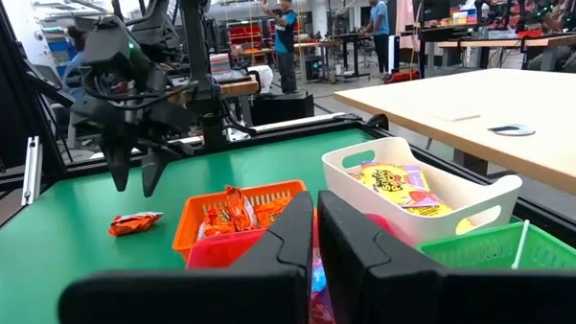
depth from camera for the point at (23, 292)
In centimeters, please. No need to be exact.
Looks like 35 cm.

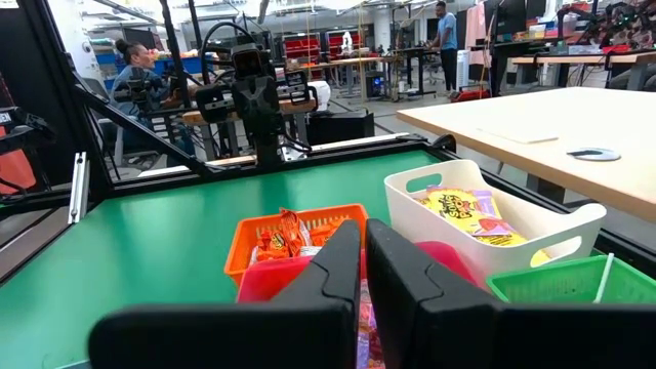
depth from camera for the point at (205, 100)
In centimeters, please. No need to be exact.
Looks like 55 cm.

